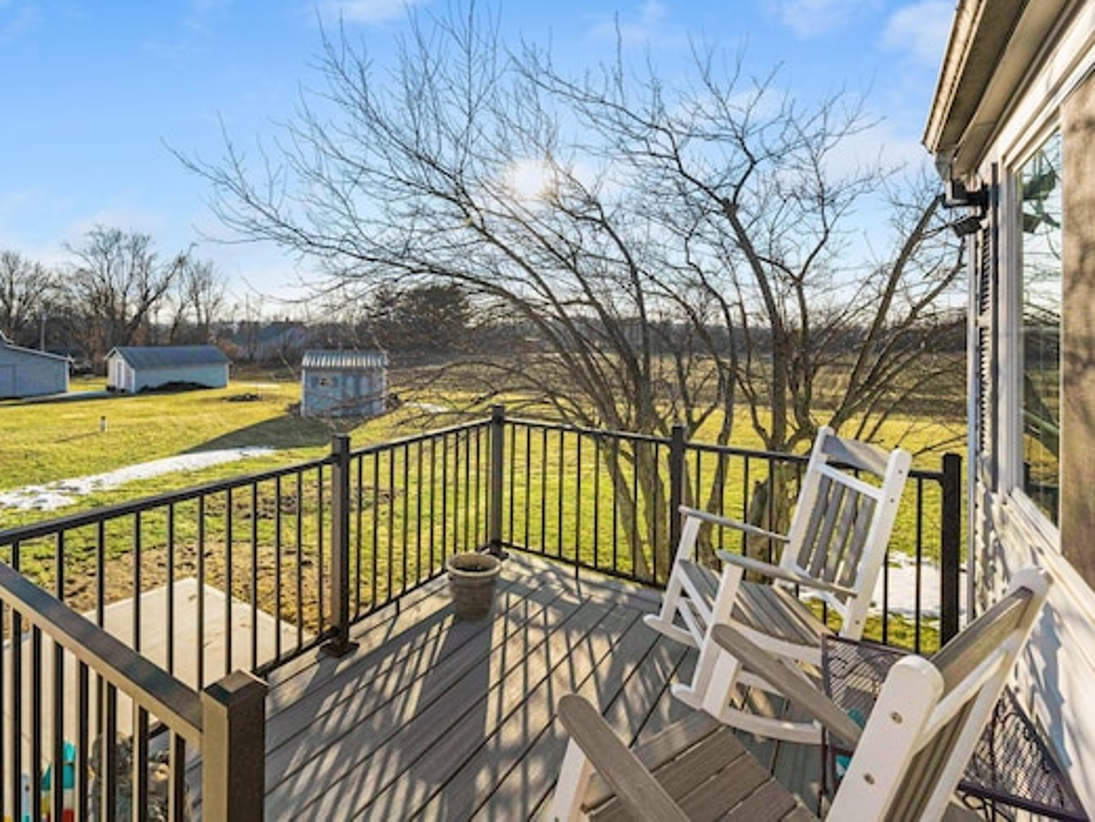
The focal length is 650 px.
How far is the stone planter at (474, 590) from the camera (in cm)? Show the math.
Edge pixels: (473, 552), (473, 621)
Real size ≈ 36.4 cm
Size in the image = 621 - 552 = 69 px
Distance = focal length · real size / size in the image = 650 · 36.4 / 69 = 342.9 cm
